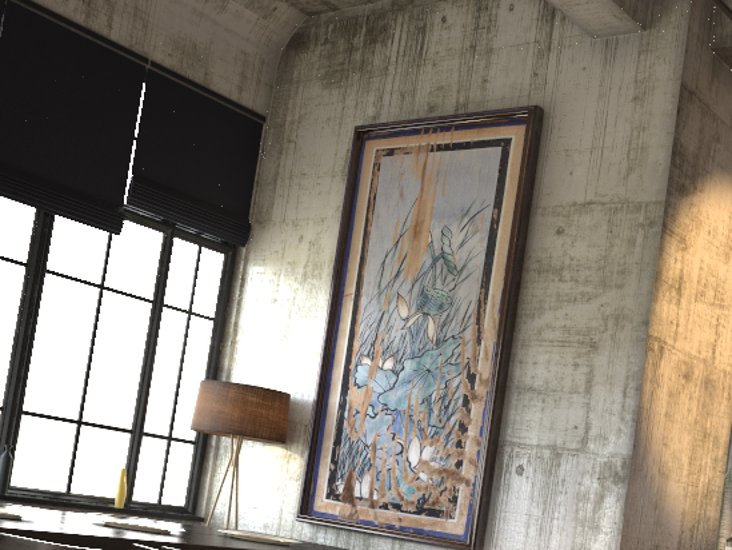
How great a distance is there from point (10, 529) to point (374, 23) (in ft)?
19.4

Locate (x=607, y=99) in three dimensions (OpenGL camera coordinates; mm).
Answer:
(1621, 1167, -8182)

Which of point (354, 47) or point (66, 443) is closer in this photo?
point (66, 443)

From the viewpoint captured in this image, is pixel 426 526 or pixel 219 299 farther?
pixel 219 299

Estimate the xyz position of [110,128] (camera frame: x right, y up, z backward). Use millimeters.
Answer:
(-1908, 1079, -8930)

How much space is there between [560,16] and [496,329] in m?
2.25

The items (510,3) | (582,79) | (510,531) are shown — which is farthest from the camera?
(510,3)

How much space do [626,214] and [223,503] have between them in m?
4.00

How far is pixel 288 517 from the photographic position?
9046mm

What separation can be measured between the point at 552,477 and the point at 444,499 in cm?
82

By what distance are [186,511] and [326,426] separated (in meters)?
1.52

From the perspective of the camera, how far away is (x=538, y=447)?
784 cm

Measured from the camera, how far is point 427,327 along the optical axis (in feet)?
28.2

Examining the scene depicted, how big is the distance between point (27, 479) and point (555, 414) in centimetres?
379

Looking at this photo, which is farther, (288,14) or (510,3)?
(288,14)

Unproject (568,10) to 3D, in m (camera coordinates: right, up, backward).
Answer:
(1.31, 1.71, -7.96)

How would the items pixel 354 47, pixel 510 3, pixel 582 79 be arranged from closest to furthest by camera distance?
pixel 582 79 < pixel 510 3 < pixel 354 47

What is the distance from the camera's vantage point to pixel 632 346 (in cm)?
761

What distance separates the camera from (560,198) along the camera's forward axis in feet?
27.0

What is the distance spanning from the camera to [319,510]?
28.8 feet

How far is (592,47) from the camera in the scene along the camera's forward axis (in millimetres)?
8360

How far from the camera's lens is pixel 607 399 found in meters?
7.62

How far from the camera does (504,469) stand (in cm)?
796
